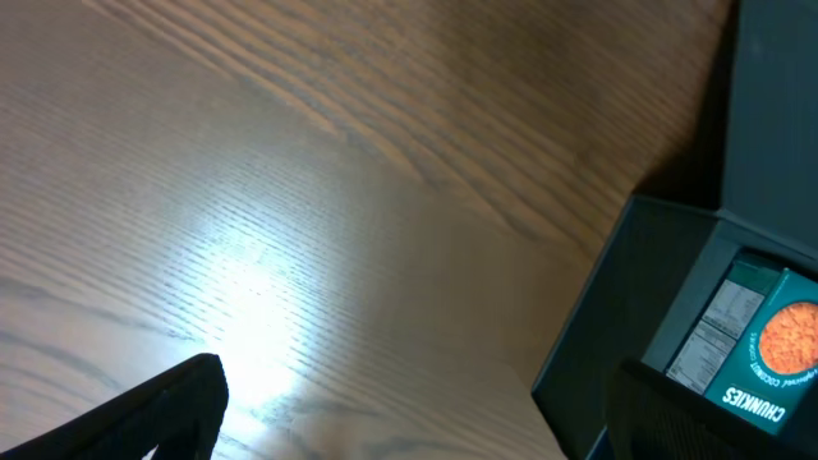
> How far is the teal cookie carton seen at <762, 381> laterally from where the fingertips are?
Roughly 25.8 centimeters right for the teal cookie carton seen at <762, 381>.
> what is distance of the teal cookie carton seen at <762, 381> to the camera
It's about 30.2 centimeters away.
